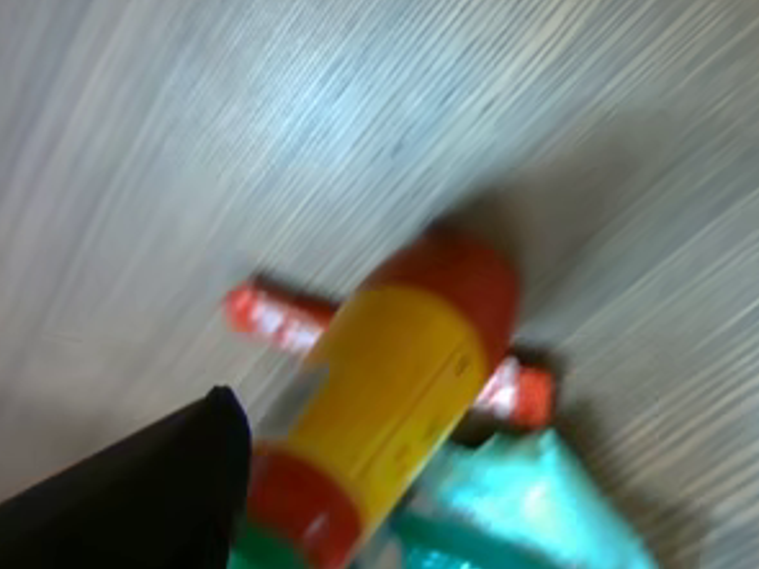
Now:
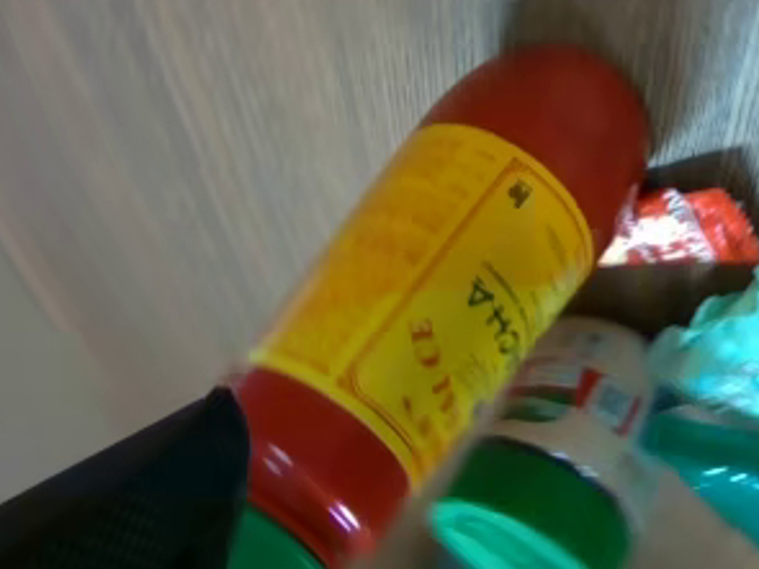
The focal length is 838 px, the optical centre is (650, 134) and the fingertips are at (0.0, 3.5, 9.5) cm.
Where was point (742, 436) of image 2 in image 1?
[463, 535]
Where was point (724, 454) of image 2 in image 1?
[445, 544]
